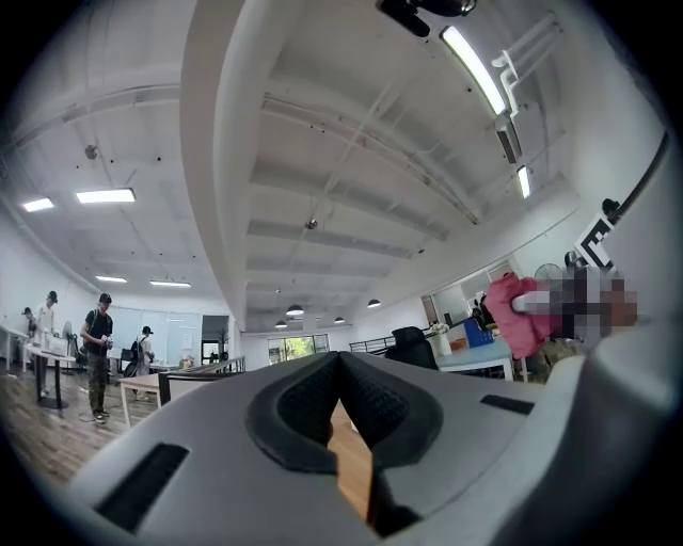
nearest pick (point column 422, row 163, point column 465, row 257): point column 422, row 163
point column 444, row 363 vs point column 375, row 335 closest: point column 444, row 363
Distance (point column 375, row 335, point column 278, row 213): 5.41 m
